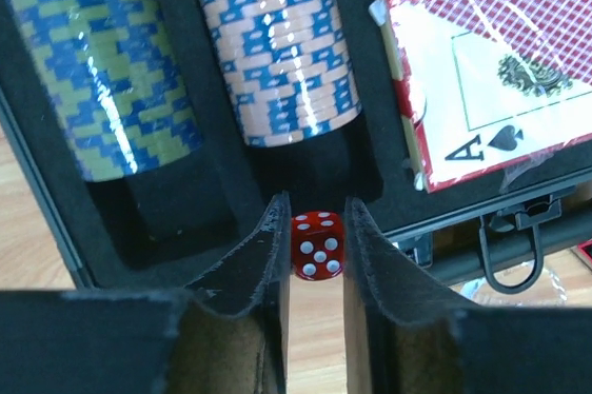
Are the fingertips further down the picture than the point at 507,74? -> Yes
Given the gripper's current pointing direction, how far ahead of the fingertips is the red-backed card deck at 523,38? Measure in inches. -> About 1.5 in
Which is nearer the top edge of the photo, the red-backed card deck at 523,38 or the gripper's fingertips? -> The red-backed card deck at 523,38
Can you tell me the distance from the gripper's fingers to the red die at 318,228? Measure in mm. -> About 18 mm
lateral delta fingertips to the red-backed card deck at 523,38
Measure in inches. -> 2.5 in right
